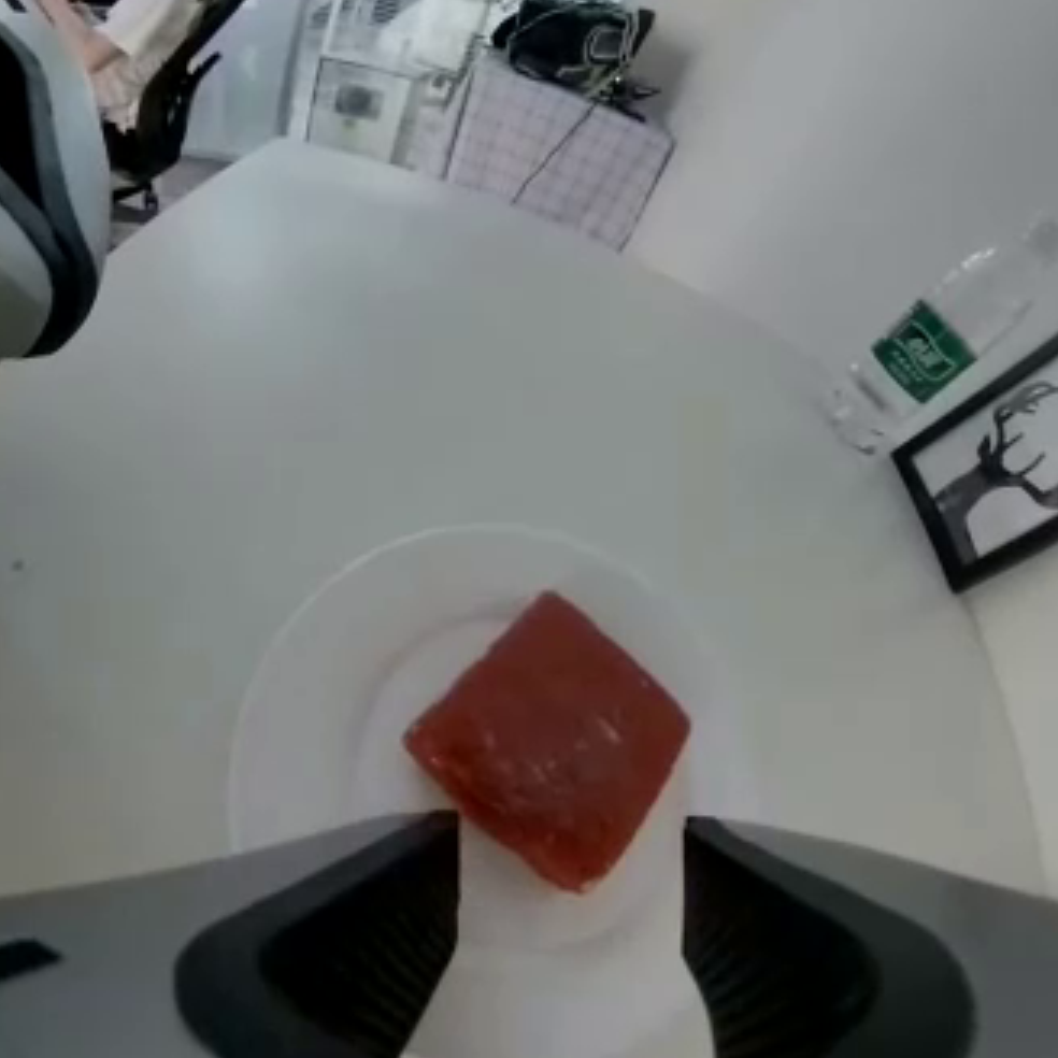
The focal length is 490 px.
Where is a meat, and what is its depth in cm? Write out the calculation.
Location: (556, 743)
Opposite edges: (476, 665), (640, 824)
Span in the image = √((640 - 476)² + (824 - 665)²) = 228 px
Physical span ≈ 5.9 cm
Distance = focal length × physical span / span in the image = 490 × 5.9 / 228 = 12.7 cm
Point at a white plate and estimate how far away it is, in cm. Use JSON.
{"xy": [556, 985], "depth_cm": 10.5}
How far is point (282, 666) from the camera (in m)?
0.107
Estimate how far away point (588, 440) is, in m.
0.218
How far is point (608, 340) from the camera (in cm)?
27.2
